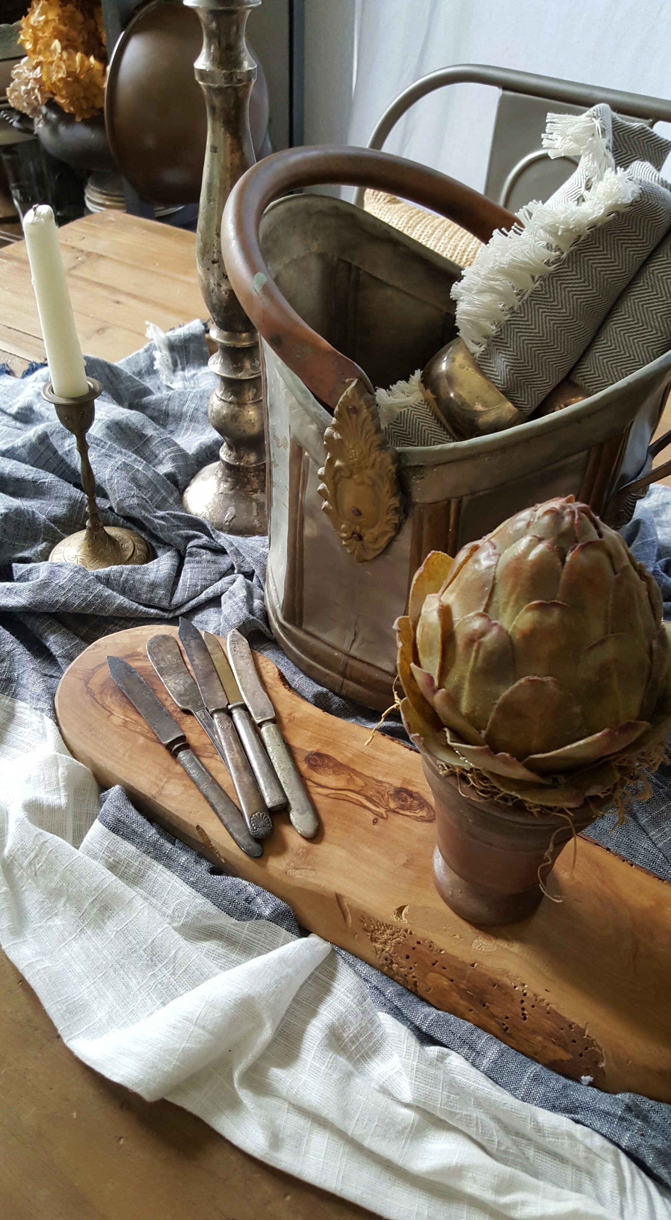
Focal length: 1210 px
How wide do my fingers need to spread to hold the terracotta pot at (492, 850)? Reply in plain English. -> Approximately 10.8 cm.
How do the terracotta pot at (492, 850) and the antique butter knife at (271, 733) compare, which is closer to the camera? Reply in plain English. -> Looks like the terracotta pot.
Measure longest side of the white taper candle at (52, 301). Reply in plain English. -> Best guess, 15.7 cm.
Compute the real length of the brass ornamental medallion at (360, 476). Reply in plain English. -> Looks like 12.3 cm.
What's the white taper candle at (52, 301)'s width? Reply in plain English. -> About 2.6 cm across.
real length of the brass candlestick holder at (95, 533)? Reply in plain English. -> I'd put the brass candlestick holder at (95, 533) at 17.8 cm.
